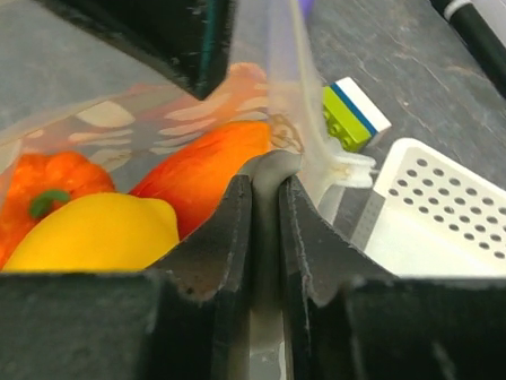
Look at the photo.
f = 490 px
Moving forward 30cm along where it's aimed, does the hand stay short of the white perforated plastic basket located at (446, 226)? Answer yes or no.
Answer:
No.
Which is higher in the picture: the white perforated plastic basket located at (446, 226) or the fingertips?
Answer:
The fingertips are higher in the picture.
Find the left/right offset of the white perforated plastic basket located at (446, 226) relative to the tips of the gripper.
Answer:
147mm right, more or less.
